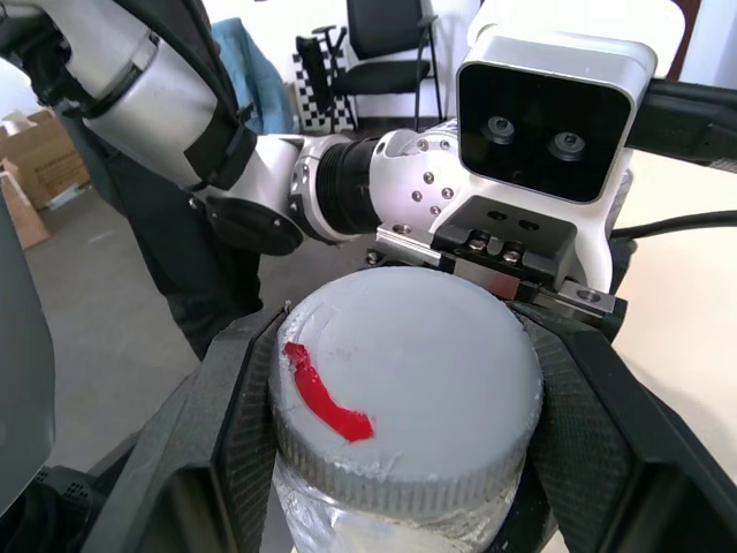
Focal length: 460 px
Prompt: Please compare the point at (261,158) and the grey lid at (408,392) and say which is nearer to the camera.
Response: grey lid at (408,392)

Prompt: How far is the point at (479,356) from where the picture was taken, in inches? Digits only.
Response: 3.1

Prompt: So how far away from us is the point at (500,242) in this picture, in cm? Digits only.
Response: 12.9

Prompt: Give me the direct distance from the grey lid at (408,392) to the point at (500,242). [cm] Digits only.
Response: 7.1

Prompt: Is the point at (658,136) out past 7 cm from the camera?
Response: Yes

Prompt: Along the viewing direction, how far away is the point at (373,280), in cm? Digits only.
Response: 9.4

